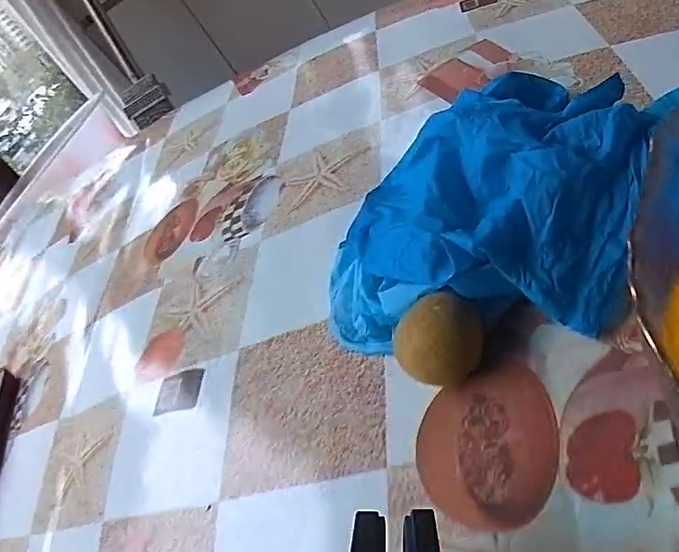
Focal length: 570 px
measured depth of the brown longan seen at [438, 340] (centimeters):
15.7
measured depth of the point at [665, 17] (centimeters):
25.1
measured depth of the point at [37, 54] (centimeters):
147.7
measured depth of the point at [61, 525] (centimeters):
21.9
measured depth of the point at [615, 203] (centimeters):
15.5
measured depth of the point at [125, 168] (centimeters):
46.9
